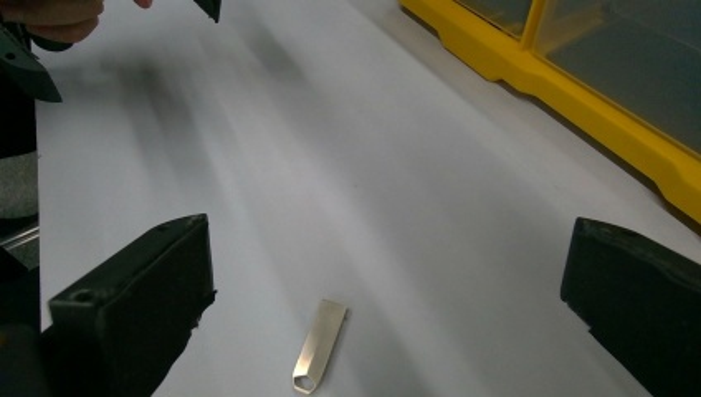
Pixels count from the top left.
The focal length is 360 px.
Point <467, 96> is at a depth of 0.229 metres.
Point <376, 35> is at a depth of 0.280 metres.
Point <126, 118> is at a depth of 0.256 metres.
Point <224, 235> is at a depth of 0.192 metres.
